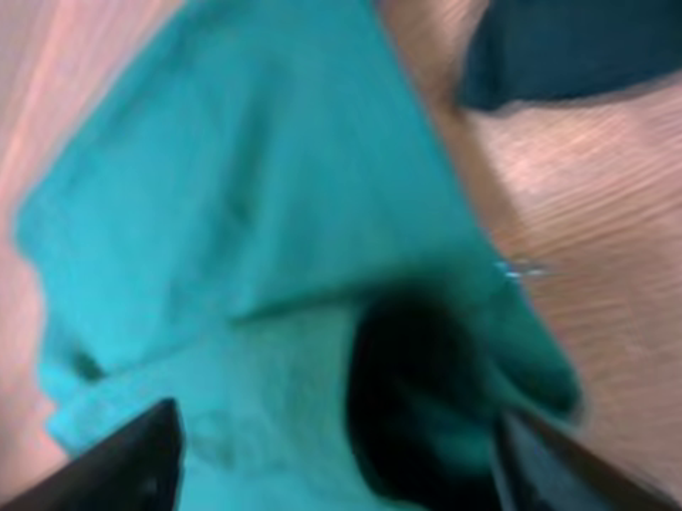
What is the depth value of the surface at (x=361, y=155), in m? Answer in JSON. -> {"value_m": 0.215}
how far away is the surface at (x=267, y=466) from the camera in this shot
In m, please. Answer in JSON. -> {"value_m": 0.288}
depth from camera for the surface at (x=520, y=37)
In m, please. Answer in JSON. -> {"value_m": 0.139}
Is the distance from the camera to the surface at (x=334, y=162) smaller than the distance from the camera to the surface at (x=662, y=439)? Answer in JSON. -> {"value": false}
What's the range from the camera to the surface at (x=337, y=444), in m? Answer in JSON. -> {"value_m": 0.246}
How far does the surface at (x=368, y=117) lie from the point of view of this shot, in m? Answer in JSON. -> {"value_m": 0.209}
